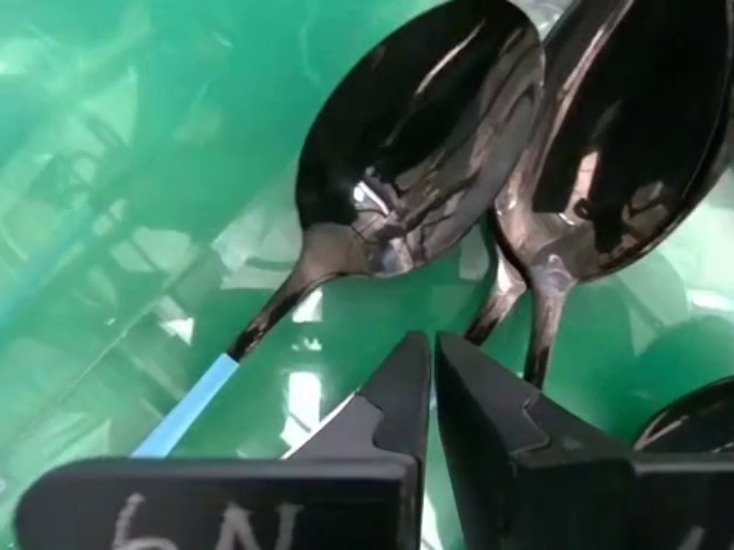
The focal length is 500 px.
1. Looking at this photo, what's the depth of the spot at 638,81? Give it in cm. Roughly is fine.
That's 10 cm.
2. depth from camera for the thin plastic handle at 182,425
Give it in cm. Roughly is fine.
Roughly 12 cm.
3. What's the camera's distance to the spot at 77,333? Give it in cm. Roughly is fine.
The spot at 77,333 sits about 13 cm away.
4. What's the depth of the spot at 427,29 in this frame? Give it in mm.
Around 102 mm.
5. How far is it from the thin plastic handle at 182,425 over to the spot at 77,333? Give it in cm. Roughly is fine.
They're about 4 cm apart.
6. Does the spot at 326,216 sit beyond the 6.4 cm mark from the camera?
Yep
